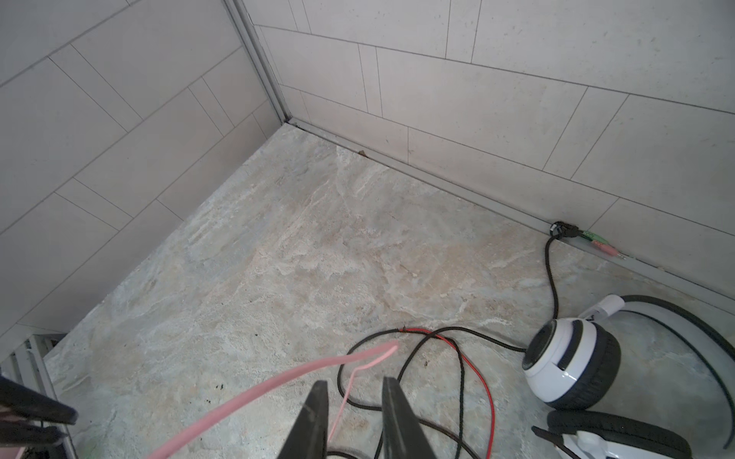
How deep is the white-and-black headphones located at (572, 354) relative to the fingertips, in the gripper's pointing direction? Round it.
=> around 12 cm
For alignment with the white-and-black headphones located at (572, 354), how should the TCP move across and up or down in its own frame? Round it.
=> right 22 cm, down 12 cm
